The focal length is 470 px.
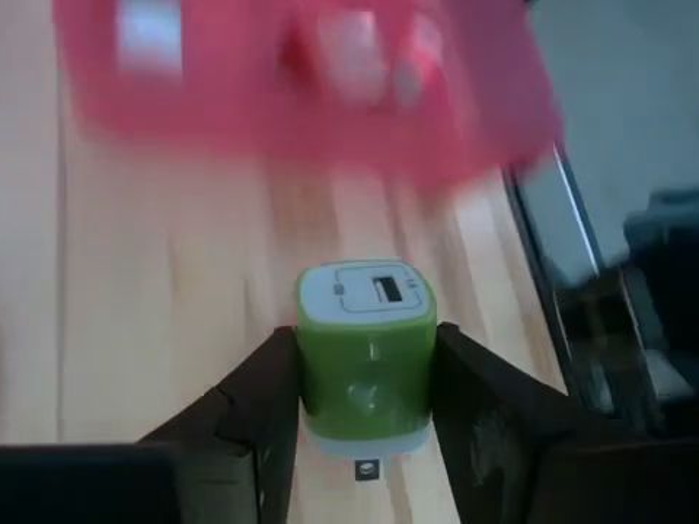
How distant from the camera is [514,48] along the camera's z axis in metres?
0.30

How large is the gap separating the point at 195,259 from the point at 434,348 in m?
0.15

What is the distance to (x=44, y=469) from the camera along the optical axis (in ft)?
0.11

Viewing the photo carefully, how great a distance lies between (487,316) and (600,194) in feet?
6.11

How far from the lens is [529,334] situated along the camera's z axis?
30.5 centimetres

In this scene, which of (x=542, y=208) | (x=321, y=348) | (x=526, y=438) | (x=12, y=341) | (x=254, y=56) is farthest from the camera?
(x=542, y=208)

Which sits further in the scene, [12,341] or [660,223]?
[660,223]

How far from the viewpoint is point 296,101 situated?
0.856 feet

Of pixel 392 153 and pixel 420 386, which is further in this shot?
pixel 392 153

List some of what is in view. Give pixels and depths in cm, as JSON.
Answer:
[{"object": "green charger block", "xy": [363, 342], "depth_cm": 9.0}]

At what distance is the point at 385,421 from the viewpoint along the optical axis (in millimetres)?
96

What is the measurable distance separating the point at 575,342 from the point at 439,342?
236 millimetres

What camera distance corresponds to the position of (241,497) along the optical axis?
54 mm

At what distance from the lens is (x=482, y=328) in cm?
28.8

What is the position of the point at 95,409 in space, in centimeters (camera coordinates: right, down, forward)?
(-9.7, 5.6, 17.2)

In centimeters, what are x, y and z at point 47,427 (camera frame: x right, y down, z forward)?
(-10.9, 6.0, 16.3)

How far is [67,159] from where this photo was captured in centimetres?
19.9

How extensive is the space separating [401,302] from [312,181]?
0.581 feet
